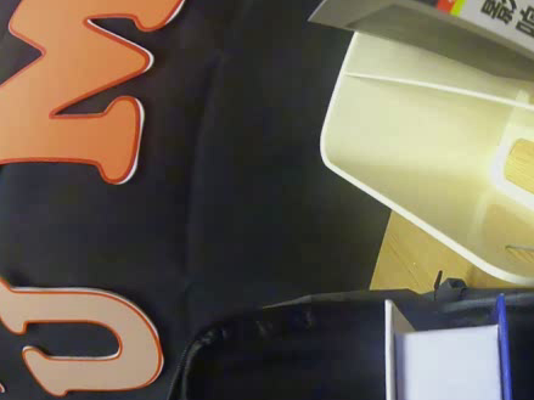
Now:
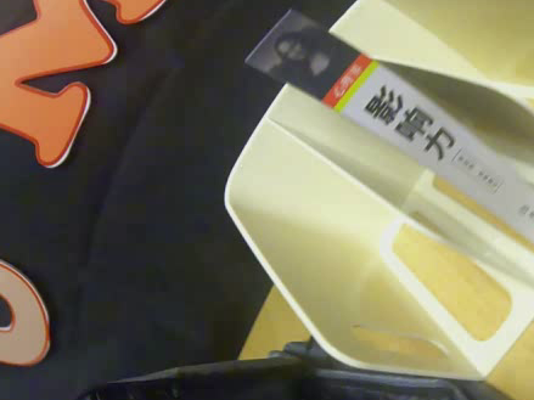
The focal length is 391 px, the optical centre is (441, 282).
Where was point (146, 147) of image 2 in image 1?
[218, 139]
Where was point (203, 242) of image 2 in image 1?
[305, 219]
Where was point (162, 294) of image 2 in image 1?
[273, 281]
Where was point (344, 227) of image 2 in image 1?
[457, 166]
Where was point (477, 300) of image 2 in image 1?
out of view
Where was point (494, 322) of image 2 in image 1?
out of view
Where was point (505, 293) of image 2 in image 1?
out of view
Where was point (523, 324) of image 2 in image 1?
out of view
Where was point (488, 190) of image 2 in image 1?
out of view
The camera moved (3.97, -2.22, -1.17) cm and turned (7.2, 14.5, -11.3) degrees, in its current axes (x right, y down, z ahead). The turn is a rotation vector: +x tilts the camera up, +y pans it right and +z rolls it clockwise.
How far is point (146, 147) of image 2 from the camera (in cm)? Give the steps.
Same point in image 1: (218, 139)
Lens distortion: too large to triangulate
Depth by eye ≈ 35.3 cm
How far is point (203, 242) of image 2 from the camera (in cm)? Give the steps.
Same point in image 1: (305, 219)
Lens distortion: too large to triangulate
Depth by eye ≈ 49.1 cm
